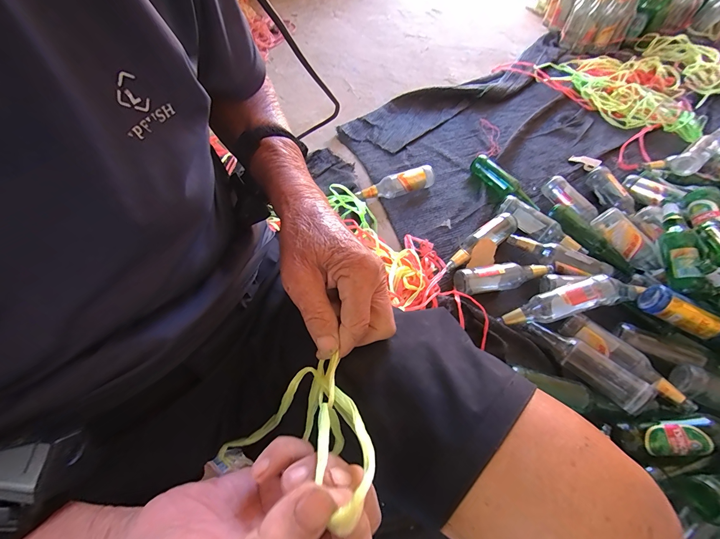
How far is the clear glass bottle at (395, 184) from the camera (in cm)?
101.9
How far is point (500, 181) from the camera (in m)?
1.00
